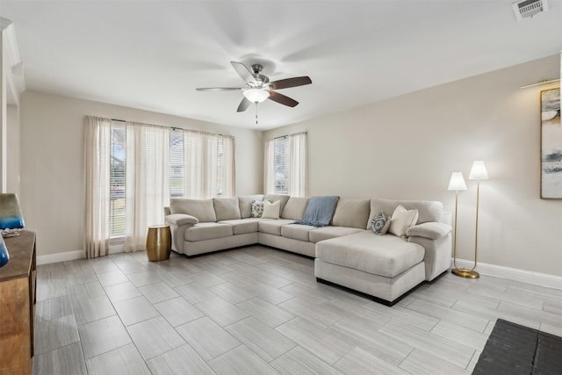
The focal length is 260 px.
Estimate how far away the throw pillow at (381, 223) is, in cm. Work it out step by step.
Edge pixels: (380, 211), (380, 235)
Actual span ~ 33.0 cm
Apparent span = 235 - 211 = 24 px
Depth = focal length * actual span / apparent span = 260 * 33.0 / 24 = 357.5 cm
